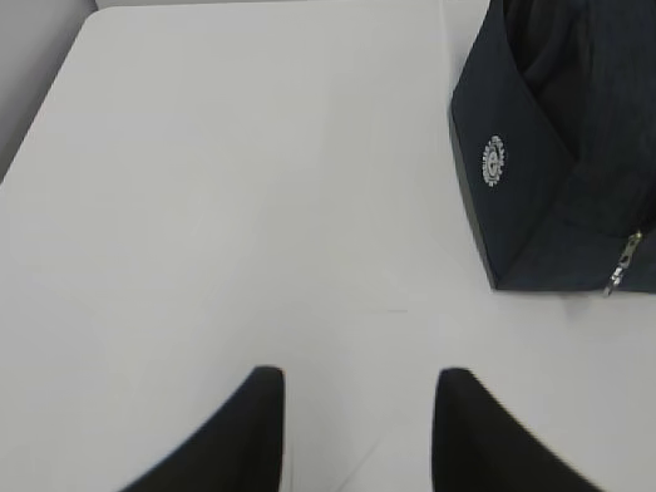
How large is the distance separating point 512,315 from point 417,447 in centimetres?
11.2

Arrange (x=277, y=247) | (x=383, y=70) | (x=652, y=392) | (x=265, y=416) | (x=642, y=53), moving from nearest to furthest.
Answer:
(x=265, y=416) < (x=642, y=53) < (x=652, y=392) < (x=277, y=247) < (x=383, y=70)

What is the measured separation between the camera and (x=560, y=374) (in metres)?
0.377

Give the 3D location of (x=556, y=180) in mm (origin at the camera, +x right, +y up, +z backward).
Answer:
(127, 37, -339)

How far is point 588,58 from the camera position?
31.1 centimetres

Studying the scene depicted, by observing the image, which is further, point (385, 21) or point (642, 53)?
point (385, 21)

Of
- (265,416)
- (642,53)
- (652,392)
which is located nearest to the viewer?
(265,416)

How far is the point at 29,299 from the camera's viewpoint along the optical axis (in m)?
0.437

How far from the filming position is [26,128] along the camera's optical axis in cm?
62.0

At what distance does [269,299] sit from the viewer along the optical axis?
1.399ft

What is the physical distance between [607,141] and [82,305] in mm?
346

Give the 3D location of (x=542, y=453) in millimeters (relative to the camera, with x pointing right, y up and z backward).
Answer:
(30, -29, -87)

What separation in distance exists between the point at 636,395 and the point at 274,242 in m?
0.259

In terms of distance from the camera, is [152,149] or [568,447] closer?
[568,447]

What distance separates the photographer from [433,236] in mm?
455

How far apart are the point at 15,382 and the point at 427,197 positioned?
310mm

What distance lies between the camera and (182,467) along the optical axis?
8.0 centimetres

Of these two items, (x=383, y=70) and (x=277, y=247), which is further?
(x=383, y=70)

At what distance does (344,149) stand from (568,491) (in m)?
0.462

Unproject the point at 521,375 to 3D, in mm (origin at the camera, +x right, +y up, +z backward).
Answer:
(118, -79, -377)

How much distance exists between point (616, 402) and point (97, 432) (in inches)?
12.02

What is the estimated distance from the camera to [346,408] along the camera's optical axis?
0.370 metres

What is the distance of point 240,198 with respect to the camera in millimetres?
492
